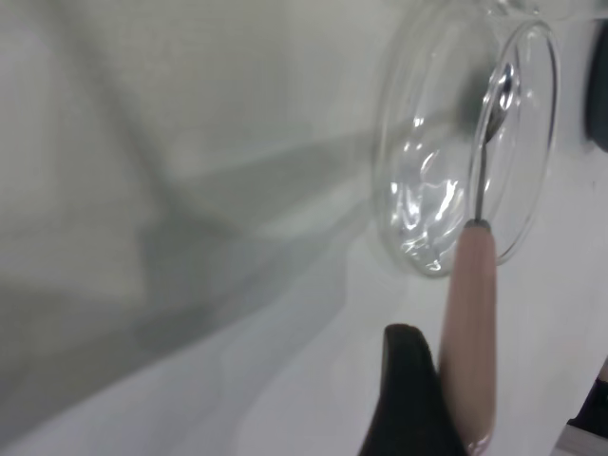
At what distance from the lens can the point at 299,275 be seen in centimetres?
15.5

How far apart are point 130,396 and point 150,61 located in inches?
2.57

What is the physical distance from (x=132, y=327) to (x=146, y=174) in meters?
0.030

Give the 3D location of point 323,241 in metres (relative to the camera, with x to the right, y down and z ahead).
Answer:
(0.004, 0.002, 0.161)

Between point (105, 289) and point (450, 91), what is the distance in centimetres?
13.9

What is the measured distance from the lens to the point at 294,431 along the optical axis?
170 millimetres

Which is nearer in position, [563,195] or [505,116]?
[505,116]

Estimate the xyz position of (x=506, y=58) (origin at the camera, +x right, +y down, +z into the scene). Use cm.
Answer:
(7.6, -6.8, 22.7)

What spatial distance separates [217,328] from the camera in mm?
134

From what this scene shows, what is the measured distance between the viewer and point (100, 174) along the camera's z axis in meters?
0.101

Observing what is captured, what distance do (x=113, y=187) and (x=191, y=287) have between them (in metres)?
0.030

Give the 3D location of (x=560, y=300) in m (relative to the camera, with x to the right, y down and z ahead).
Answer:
(0.171, 0.045, 0.400)

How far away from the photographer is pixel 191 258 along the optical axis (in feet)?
0.402

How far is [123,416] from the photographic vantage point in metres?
0.117

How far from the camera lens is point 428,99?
189 millimetres

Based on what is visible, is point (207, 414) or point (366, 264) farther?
point (366, 264)

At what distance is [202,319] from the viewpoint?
0.424 ft

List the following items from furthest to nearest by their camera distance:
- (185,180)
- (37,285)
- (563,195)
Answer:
(563,195), (185,180), (37,285)

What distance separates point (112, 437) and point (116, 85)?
0.068m

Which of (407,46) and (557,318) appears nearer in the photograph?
(407,46)

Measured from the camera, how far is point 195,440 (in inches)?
5.35

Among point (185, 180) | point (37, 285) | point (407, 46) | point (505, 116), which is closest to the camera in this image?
point (37, 285)

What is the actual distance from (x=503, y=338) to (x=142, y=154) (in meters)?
0.258
